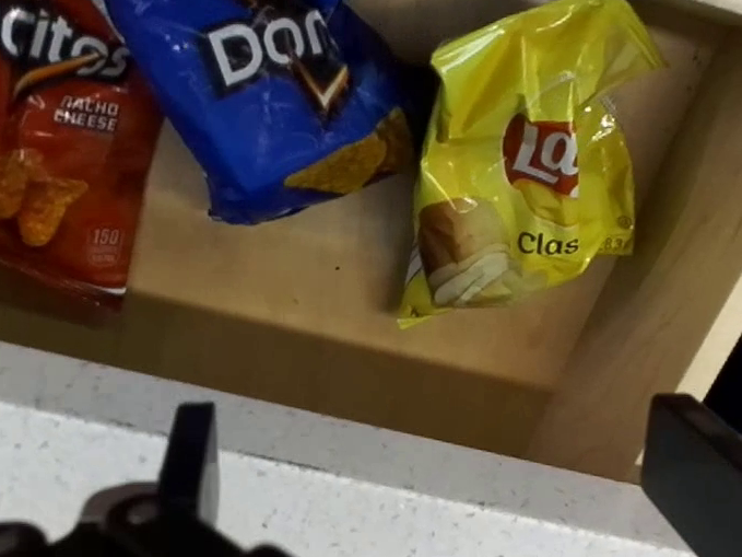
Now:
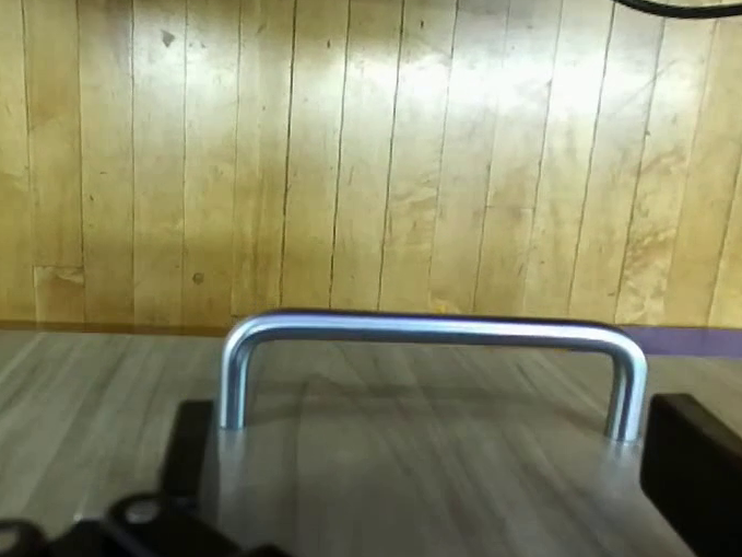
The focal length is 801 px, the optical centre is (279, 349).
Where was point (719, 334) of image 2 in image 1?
hidden
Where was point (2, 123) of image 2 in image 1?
out of view
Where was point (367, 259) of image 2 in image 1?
hidden
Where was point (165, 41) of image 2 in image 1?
out of view
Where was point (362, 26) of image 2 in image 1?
out of view
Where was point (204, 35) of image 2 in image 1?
out of view
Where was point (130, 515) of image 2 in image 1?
on the gripper
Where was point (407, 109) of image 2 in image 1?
out of view
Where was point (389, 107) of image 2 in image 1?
out of view
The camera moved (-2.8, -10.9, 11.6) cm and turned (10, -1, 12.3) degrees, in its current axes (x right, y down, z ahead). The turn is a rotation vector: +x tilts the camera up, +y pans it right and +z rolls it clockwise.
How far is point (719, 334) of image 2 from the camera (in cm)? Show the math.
In image 1: hidden, so can't triangulate
Depth: about 91.5 cm
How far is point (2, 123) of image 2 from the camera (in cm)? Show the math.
In image 1: out of view, so can't triangulate
Depth: about 84.0 cm
